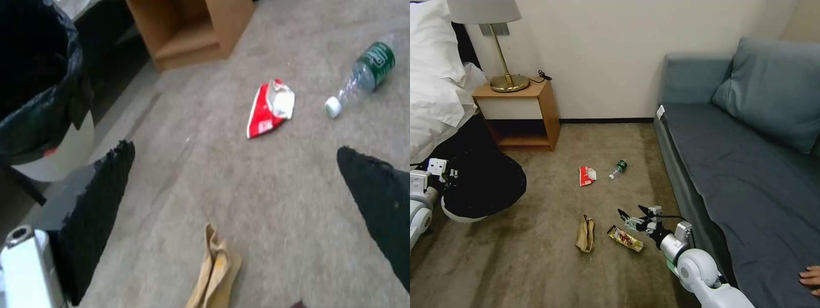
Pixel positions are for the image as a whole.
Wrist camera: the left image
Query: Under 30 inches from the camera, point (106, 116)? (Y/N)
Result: N
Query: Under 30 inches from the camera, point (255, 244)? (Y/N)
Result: Y
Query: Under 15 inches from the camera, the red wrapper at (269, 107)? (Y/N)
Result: N
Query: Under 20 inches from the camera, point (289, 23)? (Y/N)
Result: N
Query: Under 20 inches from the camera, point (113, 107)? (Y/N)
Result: N
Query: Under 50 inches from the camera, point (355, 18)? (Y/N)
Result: Y
